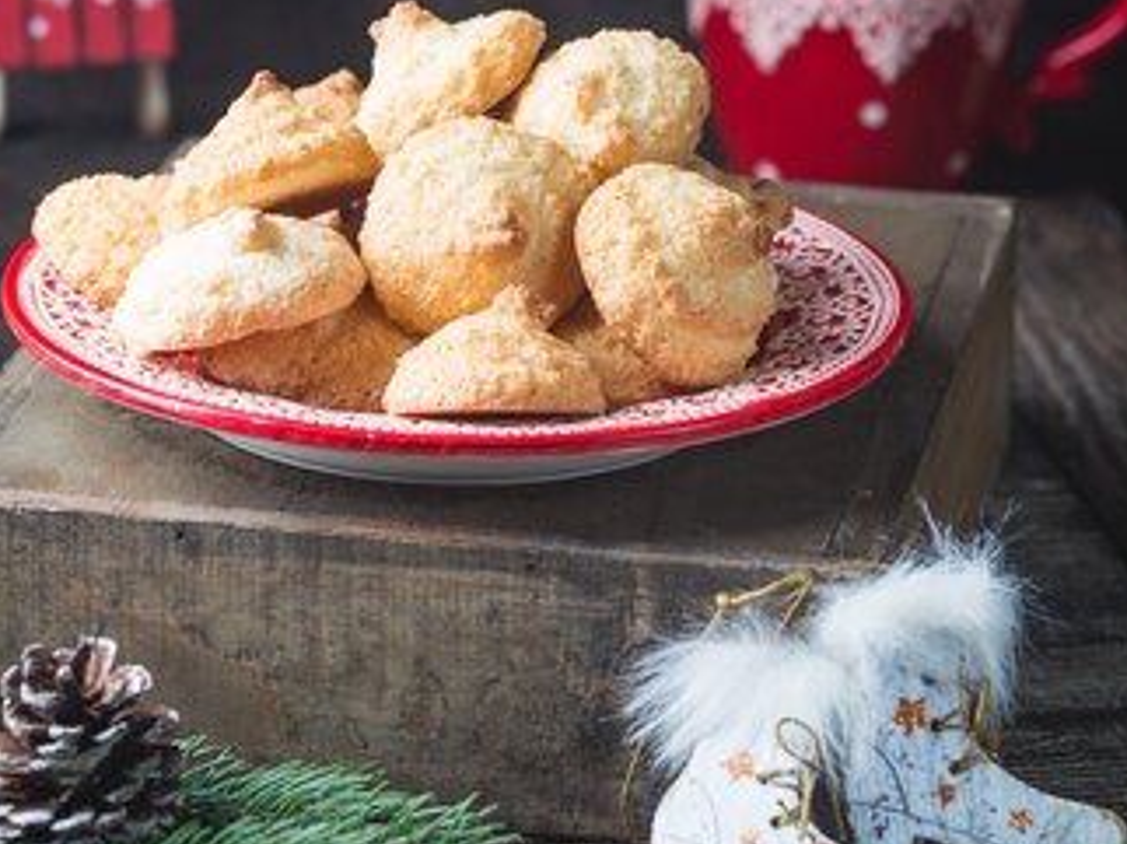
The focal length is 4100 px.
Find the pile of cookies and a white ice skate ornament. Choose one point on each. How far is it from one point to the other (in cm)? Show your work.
Pile of cookies: at (446, 229), depth ≈ 84.6 cm
White ice skate ornament: at (855, 751), depth ≈ 80.9 cm
Offset across the image ≈ 13.0 cm
Depth offset = 84.6 - 80.9 = 3.7 cm
Straight-line distance = √(offset across the image² + depth offset²) = √(13.0² + 3.7²) = 13.5 cm
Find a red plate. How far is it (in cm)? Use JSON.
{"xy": [386, 446], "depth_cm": 81.7}
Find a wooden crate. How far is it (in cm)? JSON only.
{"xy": [435, 572], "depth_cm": 83.0}
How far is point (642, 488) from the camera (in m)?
0.854
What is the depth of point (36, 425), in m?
0.881
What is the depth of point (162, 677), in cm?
84.9
